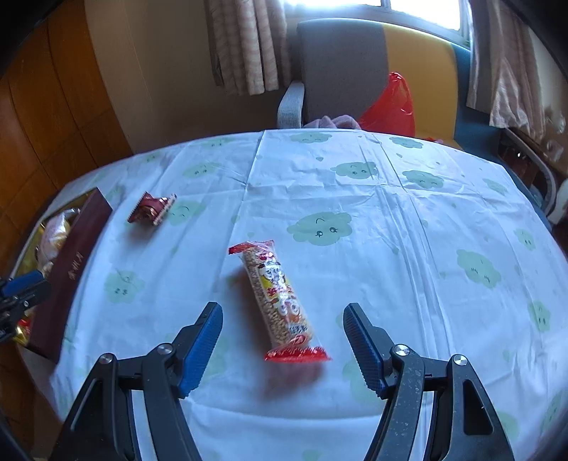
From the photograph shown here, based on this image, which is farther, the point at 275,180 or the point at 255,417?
the point at 275,180

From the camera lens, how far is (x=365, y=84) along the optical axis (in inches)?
27.51

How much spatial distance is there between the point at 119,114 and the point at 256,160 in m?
1.803

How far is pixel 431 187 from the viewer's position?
245 mm

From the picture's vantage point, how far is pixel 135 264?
21.6 cm

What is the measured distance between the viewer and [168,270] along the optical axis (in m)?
0.206

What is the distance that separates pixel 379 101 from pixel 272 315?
669mm

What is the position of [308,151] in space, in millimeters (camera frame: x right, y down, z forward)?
(41, -151, 317)

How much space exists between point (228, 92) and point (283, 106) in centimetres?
58.1

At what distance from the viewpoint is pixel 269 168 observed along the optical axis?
29.7 centimetres

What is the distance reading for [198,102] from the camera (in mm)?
1107

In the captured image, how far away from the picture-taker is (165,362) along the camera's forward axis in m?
0.064

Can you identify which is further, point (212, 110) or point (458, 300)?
point (212, 110)

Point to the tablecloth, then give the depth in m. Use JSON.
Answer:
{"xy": [355, 284], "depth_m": 0.177}

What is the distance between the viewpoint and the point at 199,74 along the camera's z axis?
3.109 feet

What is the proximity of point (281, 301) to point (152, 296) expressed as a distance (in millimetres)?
137

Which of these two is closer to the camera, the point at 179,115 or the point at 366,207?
the point at 366,207

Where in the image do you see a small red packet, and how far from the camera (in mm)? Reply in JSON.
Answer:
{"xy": [152, 209], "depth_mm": 233}

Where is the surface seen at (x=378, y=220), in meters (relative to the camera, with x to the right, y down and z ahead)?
(0.104, -0.030, 0.219)

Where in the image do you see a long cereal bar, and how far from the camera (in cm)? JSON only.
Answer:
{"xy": [277, 301], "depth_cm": 14.6}
